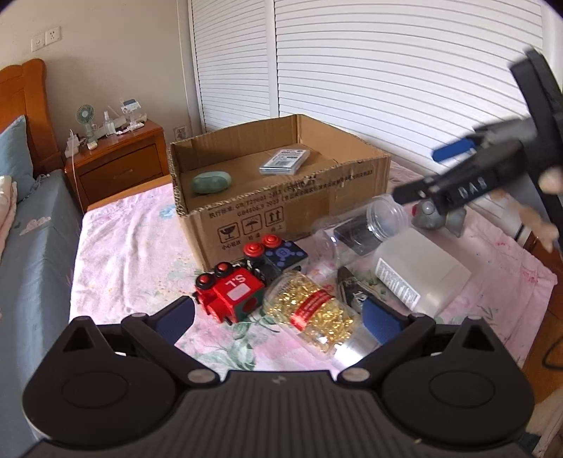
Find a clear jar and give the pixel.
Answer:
[362, 229]

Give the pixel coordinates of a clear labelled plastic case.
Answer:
[284, 161]

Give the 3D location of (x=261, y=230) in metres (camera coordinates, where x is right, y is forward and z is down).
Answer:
(-0.017, 0.266, -0.007)

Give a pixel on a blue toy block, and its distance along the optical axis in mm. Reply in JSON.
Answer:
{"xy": [282, 255], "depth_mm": 243}

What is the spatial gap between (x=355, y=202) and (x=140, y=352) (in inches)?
11.15

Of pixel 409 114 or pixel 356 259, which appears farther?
pixel 409 114

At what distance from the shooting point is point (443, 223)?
0.931ft

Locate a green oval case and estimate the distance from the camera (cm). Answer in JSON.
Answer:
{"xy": [211, 182], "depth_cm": 34.7}

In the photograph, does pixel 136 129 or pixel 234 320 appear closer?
pixel 234 320

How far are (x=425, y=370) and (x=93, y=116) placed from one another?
4.620ft

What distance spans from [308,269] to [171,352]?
0.678 ft

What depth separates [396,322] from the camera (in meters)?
0.10

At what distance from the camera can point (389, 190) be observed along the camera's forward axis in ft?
1.24

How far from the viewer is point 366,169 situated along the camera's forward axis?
281 millimetres

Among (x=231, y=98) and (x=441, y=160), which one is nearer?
(x=441, y=160)

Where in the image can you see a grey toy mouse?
(436, 215)

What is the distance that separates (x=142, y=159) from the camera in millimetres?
1010

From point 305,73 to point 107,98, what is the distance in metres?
1.08

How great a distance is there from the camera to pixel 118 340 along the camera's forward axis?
7.7 centimetres

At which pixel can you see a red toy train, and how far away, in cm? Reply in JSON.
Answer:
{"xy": [228, 294], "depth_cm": 21.4}

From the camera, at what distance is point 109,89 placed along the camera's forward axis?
1007 mm

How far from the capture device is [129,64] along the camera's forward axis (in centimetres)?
100.5

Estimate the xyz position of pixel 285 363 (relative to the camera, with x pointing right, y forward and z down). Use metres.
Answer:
(0.006, 0.192, 0.101)
